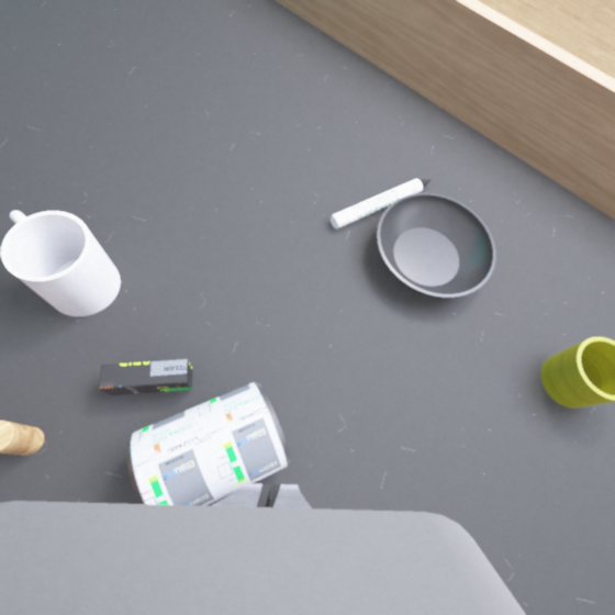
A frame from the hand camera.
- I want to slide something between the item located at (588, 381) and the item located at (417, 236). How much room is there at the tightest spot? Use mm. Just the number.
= 101
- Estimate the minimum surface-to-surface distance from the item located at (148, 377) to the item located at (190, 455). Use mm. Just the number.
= 26
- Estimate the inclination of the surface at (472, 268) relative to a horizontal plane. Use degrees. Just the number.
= 44
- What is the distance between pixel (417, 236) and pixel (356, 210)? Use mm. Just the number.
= 80
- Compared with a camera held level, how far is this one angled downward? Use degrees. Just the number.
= 66
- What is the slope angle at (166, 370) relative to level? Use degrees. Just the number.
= 0
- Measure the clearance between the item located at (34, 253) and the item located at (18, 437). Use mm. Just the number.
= 107
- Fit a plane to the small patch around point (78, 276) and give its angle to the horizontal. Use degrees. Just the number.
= 90
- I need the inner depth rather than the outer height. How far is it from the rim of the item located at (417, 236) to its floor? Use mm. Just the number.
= 30
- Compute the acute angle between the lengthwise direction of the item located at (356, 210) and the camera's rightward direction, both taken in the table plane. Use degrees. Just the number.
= 30
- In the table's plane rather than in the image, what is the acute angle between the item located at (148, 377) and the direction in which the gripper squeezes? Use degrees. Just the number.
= 7
